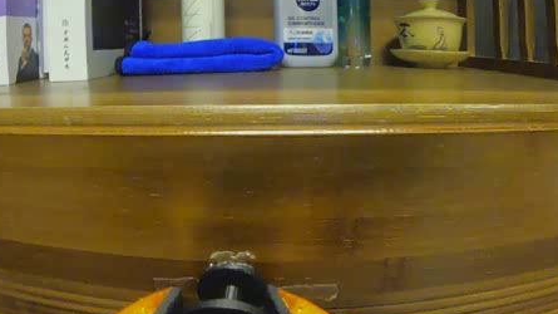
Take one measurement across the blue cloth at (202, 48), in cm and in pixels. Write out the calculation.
Real span ≈ 12.7 cm
Opposite edges: (129, 48), (280, 48)
Apparent span = 280 − 129 = 151 px
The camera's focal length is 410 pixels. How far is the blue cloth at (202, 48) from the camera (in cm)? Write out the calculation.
Depth = focal length × real span / apparent span = 410 × 12.7 / 151 = 34.5 cm
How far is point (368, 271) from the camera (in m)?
0.15
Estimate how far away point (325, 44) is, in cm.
37.3
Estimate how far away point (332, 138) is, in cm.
14.1
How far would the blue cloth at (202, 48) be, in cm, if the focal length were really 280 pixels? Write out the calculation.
Depth = focal length × real span / apparent span = 280 × 12.7 / 151 = 23.5 cm
